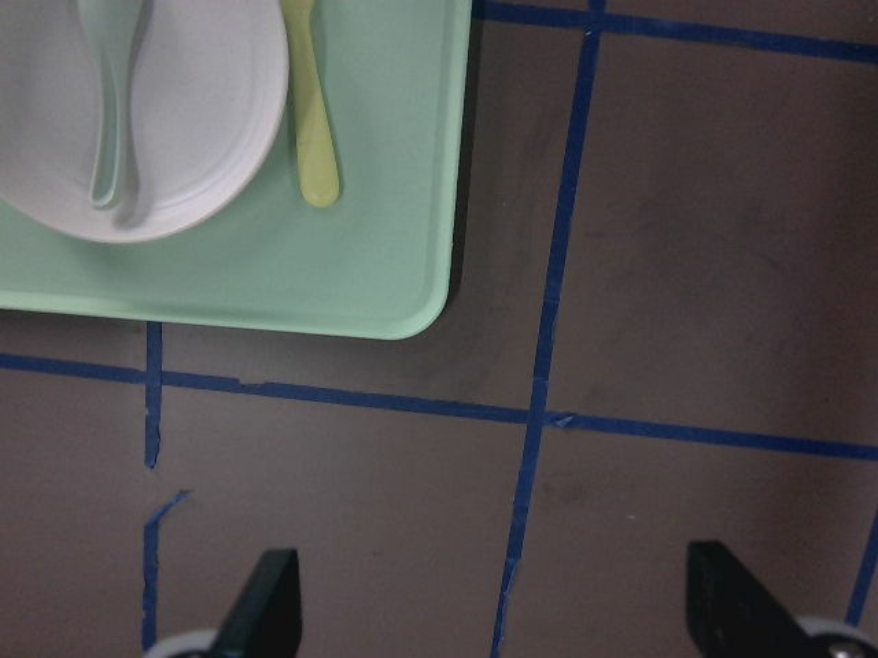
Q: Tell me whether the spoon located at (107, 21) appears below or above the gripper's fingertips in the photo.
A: above
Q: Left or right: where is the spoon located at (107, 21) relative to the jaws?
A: left
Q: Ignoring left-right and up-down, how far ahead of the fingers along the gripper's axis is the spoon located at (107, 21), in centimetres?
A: 21.0
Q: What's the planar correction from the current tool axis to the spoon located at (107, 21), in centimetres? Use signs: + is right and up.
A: (-19.9, 20.8)
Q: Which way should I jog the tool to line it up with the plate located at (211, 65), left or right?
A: left
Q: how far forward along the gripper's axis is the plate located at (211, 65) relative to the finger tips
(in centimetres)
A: 21.2
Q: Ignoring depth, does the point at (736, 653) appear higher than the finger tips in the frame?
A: no
